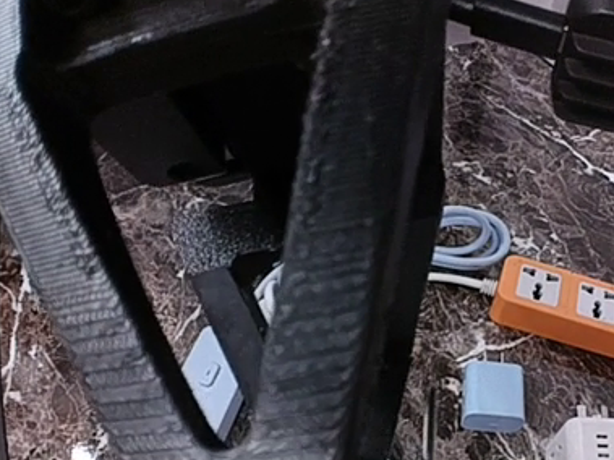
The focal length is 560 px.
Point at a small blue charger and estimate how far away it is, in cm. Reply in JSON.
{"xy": [494, 400], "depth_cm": 36.4}
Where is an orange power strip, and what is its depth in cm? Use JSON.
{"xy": [564, 306], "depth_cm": 41.0}
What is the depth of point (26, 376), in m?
0.374
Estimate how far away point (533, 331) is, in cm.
42.6
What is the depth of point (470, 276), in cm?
45.8
